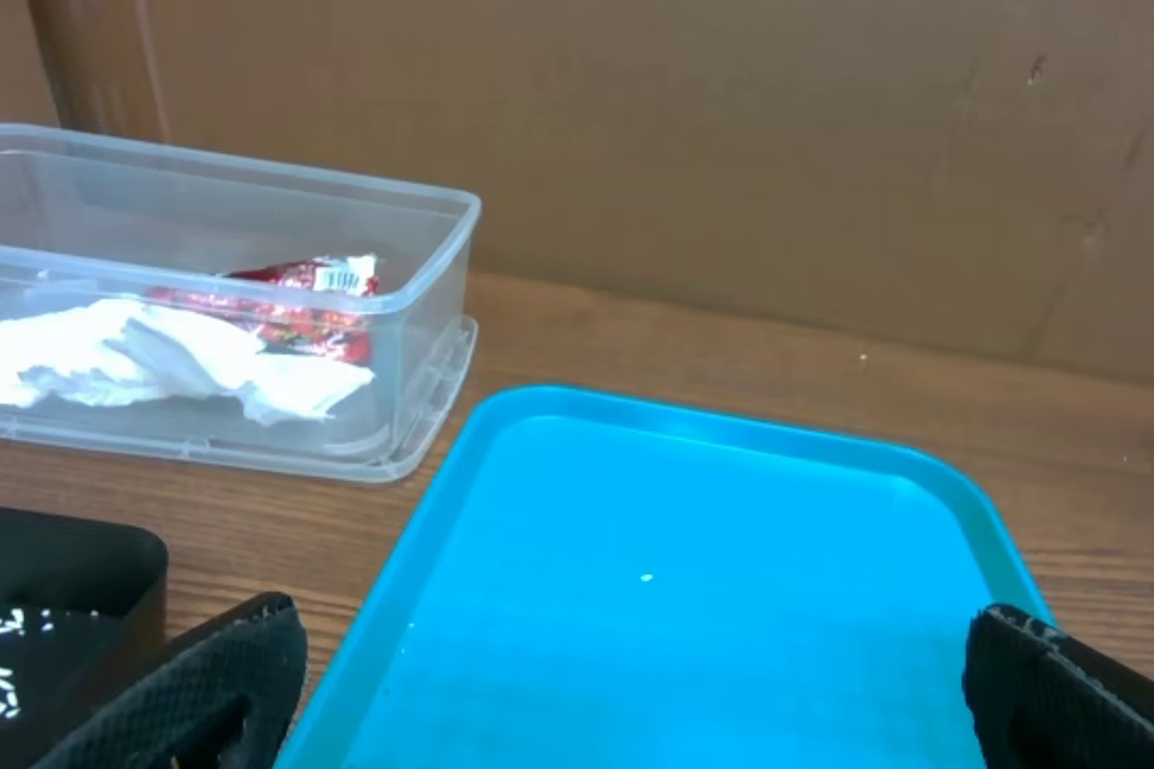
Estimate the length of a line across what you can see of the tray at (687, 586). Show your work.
Actual size: about 30.9 cm
Opposite edges: (381, 577), (1028, 577)
Apparent size = 1028 - 381 = 647 px
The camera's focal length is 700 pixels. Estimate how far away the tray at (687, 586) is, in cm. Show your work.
Depth = focal length * actual size / apparent size = 700 * 30.9 / 647 = 33.4 cm
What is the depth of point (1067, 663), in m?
0.075
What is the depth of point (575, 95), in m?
0.532
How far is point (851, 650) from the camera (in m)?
0.309
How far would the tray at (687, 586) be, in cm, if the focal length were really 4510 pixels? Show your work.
Depth = focal length * actual size / apparent size = 4510 * 30.9 / 647 = 215.4 cm
